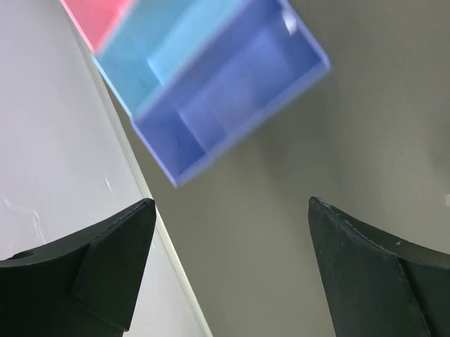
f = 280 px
right shift needed to reach the pink bin at pixel <95, 17>?
=> no
remaining fingertip advance to the light blue bin at pixel <158, 38>?
=> About 22.1 centimeters.
The end blue bin at pixel <266, 57> sideways from the fingers: how far?
=> Should be 3.3 centimeters to the right.
